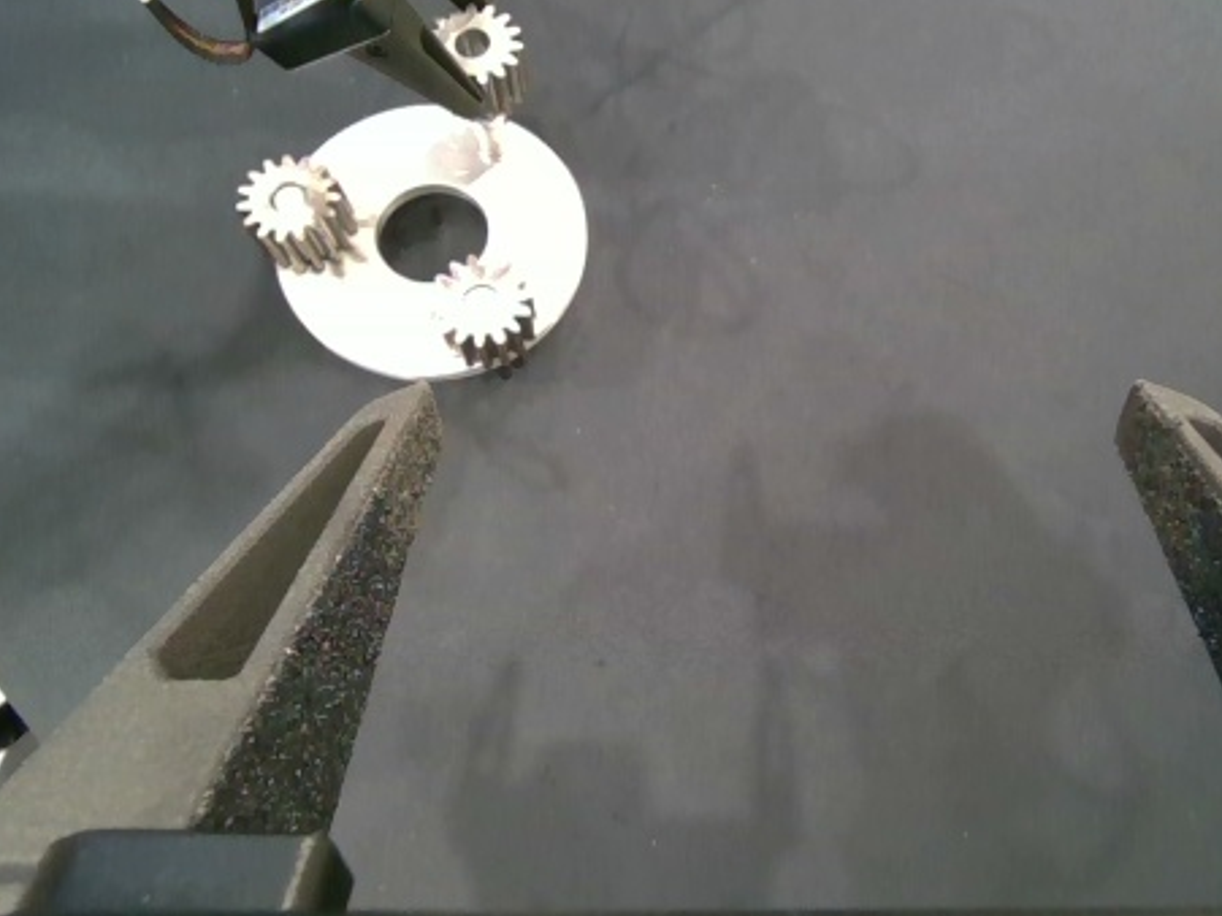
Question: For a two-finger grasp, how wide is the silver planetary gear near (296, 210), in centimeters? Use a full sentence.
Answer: Measured across, the silver planetary gear near (296, 210) comes to 4.0 centimeters.

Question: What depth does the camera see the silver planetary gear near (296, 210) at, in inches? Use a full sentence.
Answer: The silver planetary gear near (296, 210) has a depth from the camera of 14.8 inches.

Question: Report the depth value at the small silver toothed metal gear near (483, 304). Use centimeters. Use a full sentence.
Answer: The small silver toothed metal gear near (483, 304) lies at roughly 37.1 centimeters from the camera.

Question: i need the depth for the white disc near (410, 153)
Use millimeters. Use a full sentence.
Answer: The camera is separated from the white disc near (410, 153) by 405 millimeters.

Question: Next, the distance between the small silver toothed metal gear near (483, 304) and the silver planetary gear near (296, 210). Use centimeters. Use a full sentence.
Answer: The straight-line distance between the small silver toothed metal gear near (483, 304) and the silver planetary gear near (296, 210) is 9.2 centimeters.

